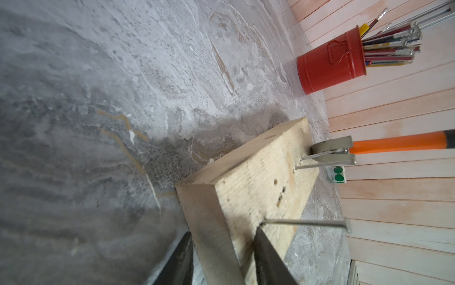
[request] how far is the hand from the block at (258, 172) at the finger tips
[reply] 4.3 cm
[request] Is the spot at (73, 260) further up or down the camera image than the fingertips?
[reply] down
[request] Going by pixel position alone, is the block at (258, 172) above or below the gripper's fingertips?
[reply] above
